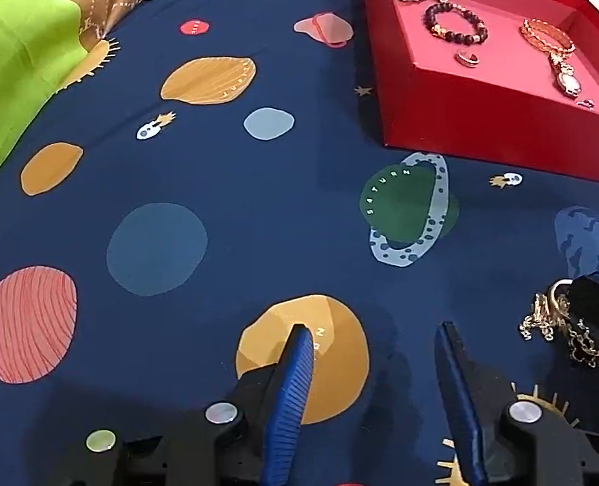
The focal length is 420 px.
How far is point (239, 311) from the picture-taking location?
148 millimetres

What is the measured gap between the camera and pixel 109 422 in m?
0.121

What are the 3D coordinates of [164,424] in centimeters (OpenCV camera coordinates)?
(-4.6, 5.9, 12.3)

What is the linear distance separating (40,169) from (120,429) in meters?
0.127

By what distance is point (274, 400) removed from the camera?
3.50 inches

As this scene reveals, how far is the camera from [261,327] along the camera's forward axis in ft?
0.477

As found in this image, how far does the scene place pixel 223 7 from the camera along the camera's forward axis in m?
0.268

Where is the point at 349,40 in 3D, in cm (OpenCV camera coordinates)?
(2.9, -13.4, 25.3)

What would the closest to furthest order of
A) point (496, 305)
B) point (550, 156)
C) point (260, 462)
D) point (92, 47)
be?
point (260, 462) → point (496, 305) → point (550, 156) → point (92, 47)

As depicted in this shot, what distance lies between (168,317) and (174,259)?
0.023 meters

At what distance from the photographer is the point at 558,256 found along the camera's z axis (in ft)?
0.572

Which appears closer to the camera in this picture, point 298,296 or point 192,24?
point 298,296

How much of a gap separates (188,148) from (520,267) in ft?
0.533

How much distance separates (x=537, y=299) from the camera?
0.529 ft

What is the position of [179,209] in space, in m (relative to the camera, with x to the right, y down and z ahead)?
(-0.050, -0.013, 0.168)

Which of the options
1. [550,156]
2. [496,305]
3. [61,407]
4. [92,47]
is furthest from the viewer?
[92,47]

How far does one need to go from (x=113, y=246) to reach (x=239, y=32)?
0.168 m

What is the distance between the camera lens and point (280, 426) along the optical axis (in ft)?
0.279

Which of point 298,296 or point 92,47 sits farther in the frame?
point 92,47

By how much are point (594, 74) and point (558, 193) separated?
20.8 cm

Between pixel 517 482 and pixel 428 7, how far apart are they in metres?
0.340

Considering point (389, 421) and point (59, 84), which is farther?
point (59, 84)

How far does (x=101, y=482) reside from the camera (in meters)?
0.062
